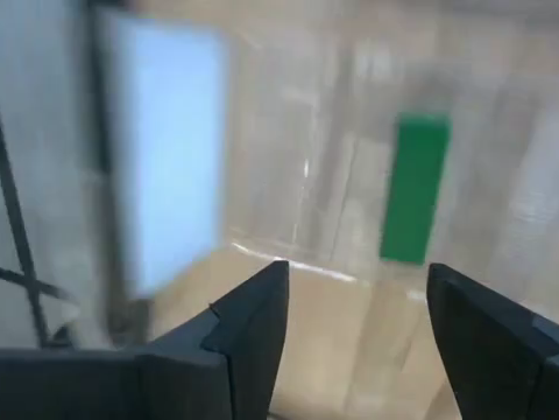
Question: Compute the x-y correction (end-effector frame, no approach) needed to point the gripper at the green block at <422, 128>. (Unit: centimeters) Digits only. Use signs: + is right and up.
Answer: (3.8, 3.0)

Question: Approach-axis distance from fingertips to the green block at <422, 128>, please. (Unit: centimeters) Digits only.
Answer: 9.8

